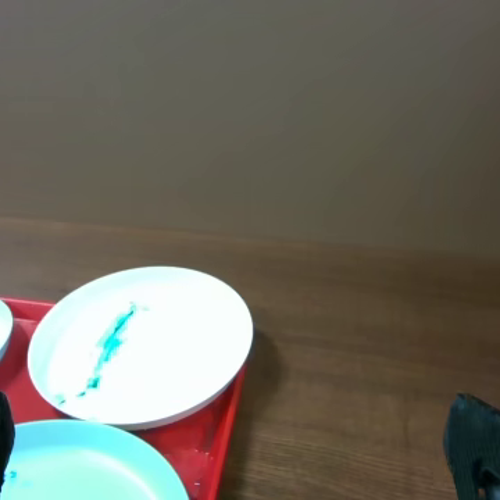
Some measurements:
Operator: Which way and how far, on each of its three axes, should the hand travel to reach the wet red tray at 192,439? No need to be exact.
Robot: Left 3 centimetres, then down 18 centimetres, then forward 16 centimetres
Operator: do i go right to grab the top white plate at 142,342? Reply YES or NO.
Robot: NO
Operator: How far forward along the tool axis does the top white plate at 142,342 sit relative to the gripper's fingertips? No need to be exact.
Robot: 25 centimetres
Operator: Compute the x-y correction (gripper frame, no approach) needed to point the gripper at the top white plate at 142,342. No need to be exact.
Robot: Left 8 centimetres, then down 17 centimetres
